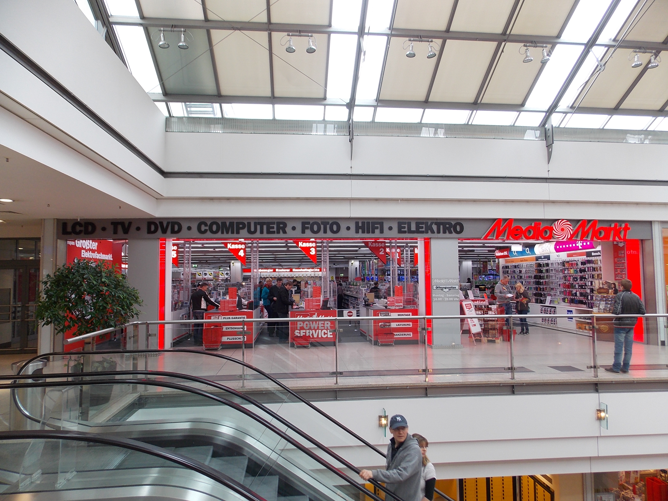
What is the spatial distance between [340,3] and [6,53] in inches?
244

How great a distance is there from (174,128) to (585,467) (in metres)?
10.8

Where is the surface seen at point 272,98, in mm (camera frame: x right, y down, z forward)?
(-1499, -3692, 9688)

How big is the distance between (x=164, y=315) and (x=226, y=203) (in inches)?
120

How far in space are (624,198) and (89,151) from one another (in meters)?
11.7

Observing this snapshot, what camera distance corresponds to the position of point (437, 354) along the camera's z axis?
21.9 feet

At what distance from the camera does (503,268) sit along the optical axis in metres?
18.6

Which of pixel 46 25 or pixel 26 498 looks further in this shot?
pixel 46 25

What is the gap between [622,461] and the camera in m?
6.81

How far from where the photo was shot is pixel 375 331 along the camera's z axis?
22.1 feet

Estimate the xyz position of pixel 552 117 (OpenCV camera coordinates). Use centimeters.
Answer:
(562, -342, 1024)

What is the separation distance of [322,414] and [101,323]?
4022 mm

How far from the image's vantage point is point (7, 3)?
3.92 meters

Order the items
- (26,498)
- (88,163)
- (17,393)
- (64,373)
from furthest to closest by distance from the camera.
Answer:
(88,163)
(64,373)
(17,393)
(26,498)

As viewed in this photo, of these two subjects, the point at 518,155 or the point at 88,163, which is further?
the point at 518,155

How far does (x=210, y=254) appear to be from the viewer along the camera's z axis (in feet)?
63.2

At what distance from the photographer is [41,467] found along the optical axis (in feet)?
8.49

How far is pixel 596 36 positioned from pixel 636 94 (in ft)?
8.31

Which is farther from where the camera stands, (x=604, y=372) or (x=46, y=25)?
(x=604, y=372)

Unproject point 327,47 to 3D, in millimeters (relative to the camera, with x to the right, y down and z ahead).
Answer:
(-152, -4483, 8828)

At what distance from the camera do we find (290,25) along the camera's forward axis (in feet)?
27.2

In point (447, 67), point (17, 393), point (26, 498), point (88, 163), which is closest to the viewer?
point (26, 498)

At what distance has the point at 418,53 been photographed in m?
9.02
